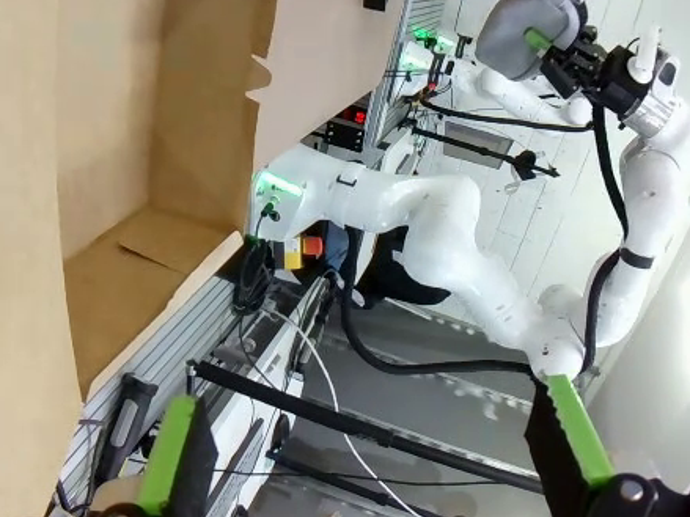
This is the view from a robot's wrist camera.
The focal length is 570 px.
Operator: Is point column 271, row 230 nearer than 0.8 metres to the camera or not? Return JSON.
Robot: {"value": false}
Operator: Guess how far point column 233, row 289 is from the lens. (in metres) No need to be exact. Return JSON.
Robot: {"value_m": 1.10}
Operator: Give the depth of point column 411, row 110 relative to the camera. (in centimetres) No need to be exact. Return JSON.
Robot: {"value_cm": 253}
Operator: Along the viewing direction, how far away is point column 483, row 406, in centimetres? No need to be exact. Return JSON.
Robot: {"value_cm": 386}
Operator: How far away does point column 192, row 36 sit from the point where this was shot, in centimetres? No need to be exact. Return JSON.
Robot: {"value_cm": 34}
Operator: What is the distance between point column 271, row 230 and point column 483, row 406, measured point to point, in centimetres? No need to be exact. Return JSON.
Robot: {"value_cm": 322}
